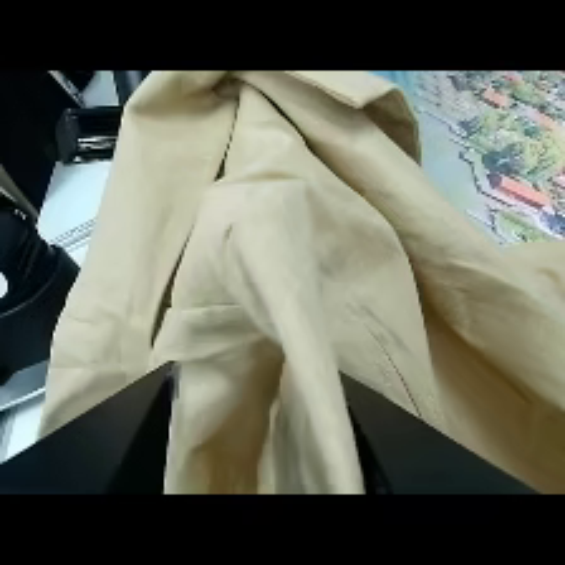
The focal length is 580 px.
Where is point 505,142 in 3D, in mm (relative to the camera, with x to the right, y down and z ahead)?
(239, -156, 532)

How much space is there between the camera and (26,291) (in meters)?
0.604

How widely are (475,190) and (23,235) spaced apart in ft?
1.471

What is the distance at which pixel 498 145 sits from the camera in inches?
21.03

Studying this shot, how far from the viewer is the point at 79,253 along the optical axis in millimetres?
808

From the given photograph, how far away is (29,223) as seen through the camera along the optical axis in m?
0.628

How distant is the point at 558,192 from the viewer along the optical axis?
1.509 feet

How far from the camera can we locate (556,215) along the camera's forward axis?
446 millimetres

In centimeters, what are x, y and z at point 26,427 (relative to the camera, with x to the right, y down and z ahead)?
(-22.5, 11.8, 59.8)

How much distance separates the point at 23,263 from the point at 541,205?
48.7 cm

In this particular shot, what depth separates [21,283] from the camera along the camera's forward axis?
0.600 m

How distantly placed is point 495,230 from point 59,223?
2.221 feet

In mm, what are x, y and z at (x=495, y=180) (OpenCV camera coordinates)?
(218, -115, 504)

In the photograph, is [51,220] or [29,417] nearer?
[29,417]

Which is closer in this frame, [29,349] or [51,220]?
[29,349]

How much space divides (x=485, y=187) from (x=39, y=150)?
865 mm

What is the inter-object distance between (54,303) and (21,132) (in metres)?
0.583

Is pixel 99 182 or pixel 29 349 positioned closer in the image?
pixel 29 349

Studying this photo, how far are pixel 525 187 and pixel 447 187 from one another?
6.7cm

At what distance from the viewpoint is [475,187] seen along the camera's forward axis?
0.510 m

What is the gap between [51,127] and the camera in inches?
43.57
